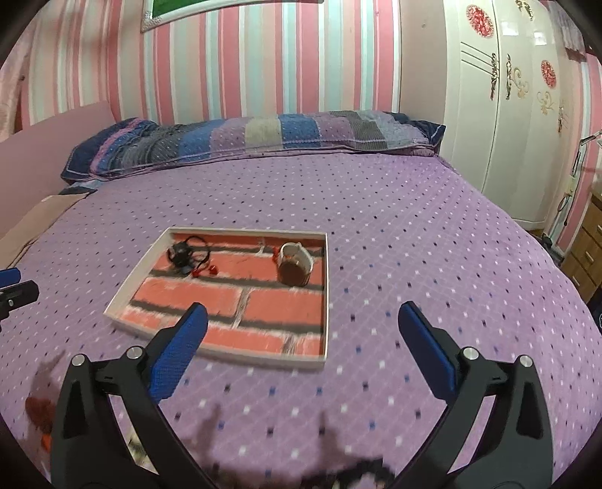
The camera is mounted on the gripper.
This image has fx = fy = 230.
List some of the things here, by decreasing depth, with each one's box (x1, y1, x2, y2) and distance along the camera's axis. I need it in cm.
brown and white cup: [277, 242, 313, 287], 34.3 cm
brick-patterned tray: [105, 227, 328, 369], 30.7 cm

